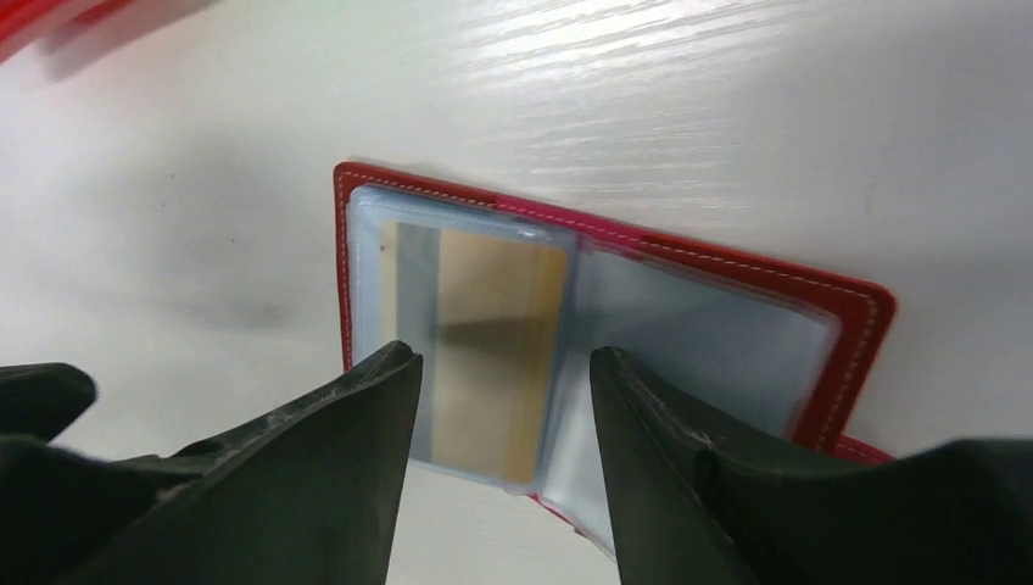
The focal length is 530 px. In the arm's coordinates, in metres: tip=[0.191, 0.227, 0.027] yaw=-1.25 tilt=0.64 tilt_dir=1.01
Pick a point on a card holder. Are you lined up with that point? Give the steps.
Card holder: pixel (511, 283)
Spot straight below the gripper: (519, 338)
Offset right in the picture ≈ -0.003 m
Offset up in the picture ≈ 0.017 m
Picture right, in the arm's axes = (cos(yaw), sin(yaw)) = (cos(-1.25), sin(-1.25)) = (0.315, -0.949)
Picture up, in the arm's axes = (-sin(yaw), cos(yaw)) = (0.949, 0.315)
Move = offset right × picture right + offset up × picture up = -0.003 × (0.315, -0.949) + 0.017 × (0.949, 0.315) = (0.015, 0.008) m
Target = tip + move = (0.191, 0.227) + (0.015, 0.008) = (0.206, 0.235) m
Length of the move = √(0.015² + 0.008²) = 0.017 m
Lined up (within 0.02 m)? 0.017 < 0.02, so yes
